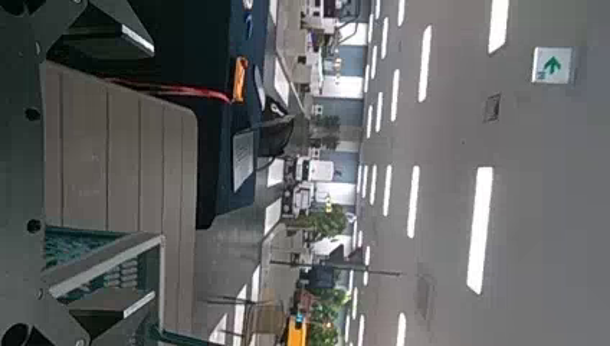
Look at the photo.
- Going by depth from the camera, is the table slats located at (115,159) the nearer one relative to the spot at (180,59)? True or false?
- True
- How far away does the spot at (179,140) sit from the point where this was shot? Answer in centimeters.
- 73.3 cm
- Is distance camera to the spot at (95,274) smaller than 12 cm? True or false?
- False
